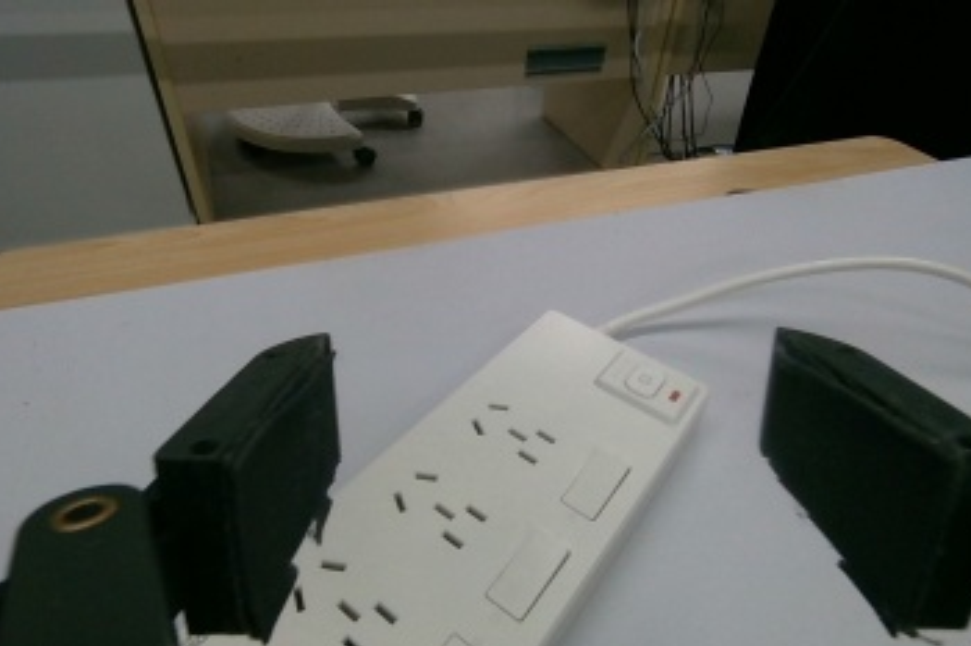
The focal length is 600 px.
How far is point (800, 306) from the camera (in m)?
0.352
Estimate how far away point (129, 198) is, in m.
1.231
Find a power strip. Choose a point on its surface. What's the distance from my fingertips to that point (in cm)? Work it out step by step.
Where the fingertips would meet: pixel (540, 373), depth ≈ 11.4 cm
Power strip: pixel (478, 525), depth ≈ 20.5 cm
Forward = object depth - fingertip depth = 20.5 - 11.4 = 9.1 cm
Right of the fingertips ≈ -1.3 cm
Down from the fingertips ≈ 5.8 cm
Distance = sqrt(forward^2 + right^2 + down^2) = sqrt(9.1^2 + (-1.3)^2 + 5.8^2) = 10.9 cm
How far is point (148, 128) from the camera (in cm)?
116.5
